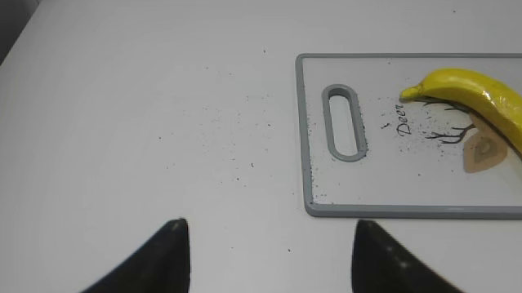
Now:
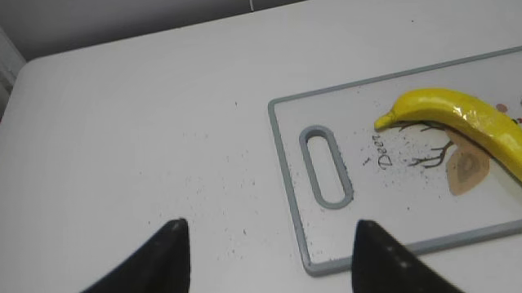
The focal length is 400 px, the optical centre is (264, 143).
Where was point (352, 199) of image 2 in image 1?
[365, 156]
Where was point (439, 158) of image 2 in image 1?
[459, 137]
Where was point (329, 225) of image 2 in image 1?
[338, 175]
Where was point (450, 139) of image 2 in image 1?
[472, 123]
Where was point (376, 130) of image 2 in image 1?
[400, 100]
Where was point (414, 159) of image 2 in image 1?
[433, 133]
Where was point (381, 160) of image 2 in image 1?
[401, 127]
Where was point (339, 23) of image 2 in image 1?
[381, 0]
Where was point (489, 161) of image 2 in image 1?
[508, 149]
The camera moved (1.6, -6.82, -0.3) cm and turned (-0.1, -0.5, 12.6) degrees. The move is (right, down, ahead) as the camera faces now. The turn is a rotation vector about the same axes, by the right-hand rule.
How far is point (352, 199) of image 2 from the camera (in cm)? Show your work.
In image 1: (365, 156)
Lens distortion: small
Corrected for the turn = (365, 156) rotated by (0.1, 0.5, -12.6) degrees = (369, 133)
Shift in y = 133 - 199 = -66 px
Pixels from centre = 133 - 143 = -10 px
Depth = (focal length × move down - pixels from centre × move ahead) / shift = (400 × (-6.82) - (-10) × (-0.3)) / (-66) = (-2728 - 3) / (-66) = -2731 / (-66) = 41.4 cm
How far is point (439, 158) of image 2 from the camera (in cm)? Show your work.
In image 1: (459, 137)
Lens distortion: small
Corrected for the turn = (459, 137) rotated by (0.1, 0.5, -12.6) degrees = (457, 93)
Shift in y = 93 - 158 = -65 px
Pixels from centre = 93 - 143 = -50 px
Depth = (focal length × move down - pixels from centre × move ahead) / shift = (400 × (-6.82) - (-50) × (-0.3)) / (-65) = (-2728 - 15) / (-65) = -2743 / (-65) = 42.2 cm
